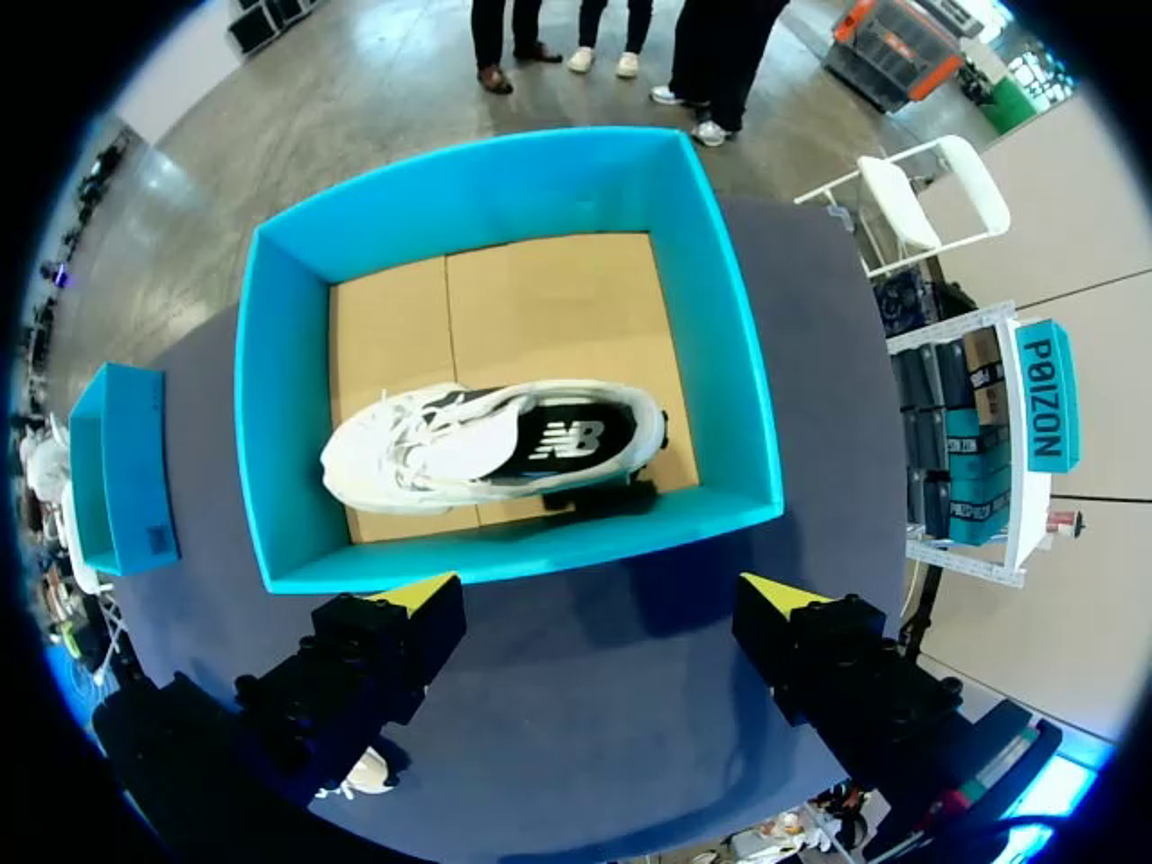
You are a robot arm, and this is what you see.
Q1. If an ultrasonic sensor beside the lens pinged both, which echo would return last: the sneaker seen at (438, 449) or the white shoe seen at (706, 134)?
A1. the white shoe

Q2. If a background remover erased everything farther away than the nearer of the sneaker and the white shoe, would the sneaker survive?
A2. yes

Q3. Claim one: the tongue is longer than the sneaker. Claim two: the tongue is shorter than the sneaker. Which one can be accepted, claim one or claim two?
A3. claim two

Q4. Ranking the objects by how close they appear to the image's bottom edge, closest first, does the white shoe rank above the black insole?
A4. no

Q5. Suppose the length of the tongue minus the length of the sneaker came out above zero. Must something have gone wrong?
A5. yes

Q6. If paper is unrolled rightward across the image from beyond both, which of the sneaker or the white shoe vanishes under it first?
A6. the sneaker

